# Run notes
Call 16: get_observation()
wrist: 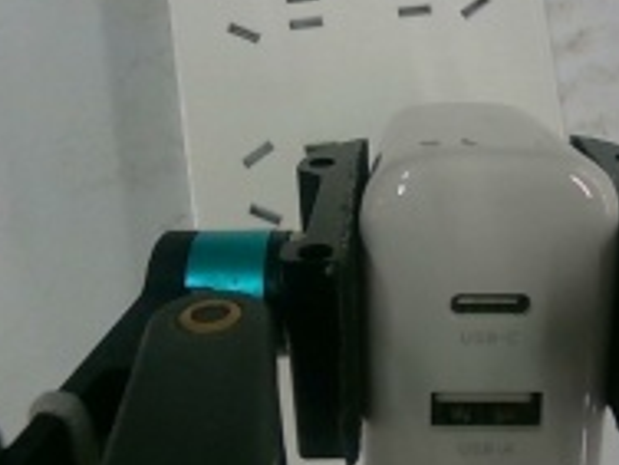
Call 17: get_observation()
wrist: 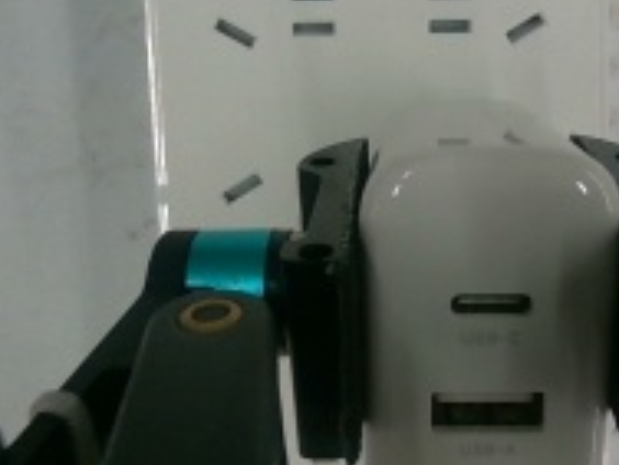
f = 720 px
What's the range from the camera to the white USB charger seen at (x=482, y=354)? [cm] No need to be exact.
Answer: 9
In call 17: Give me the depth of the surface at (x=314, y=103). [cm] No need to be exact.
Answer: 13
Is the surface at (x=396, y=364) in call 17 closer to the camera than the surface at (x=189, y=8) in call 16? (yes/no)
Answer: yes
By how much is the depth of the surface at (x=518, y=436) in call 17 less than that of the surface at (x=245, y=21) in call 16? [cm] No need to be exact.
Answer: 7
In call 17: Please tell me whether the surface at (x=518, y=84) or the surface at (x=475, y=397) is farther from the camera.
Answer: surface at (x=518, y=84)
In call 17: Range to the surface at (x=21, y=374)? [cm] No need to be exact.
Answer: 17
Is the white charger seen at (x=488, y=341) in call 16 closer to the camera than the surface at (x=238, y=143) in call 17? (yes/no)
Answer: yes
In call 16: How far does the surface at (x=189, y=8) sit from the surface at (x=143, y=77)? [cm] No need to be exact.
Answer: 4
